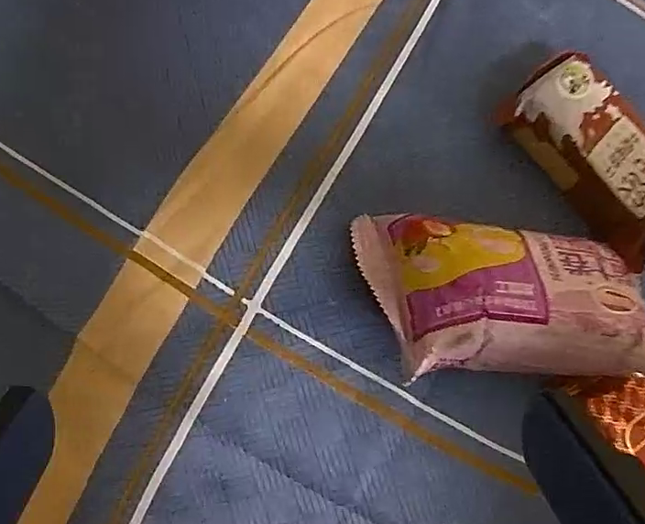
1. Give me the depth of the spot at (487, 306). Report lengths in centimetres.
Around 14.5 cm.
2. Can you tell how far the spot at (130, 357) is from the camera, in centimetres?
Around 17.6 cm.
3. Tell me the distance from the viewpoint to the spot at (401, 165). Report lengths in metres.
Around 0.204 m.
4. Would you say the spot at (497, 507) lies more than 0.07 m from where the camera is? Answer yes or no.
Yes.
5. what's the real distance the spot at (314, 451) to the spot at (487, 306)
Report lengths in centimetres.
Around 7.3 cm.
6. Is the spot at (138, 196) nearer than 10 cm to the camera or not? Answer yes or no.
No.
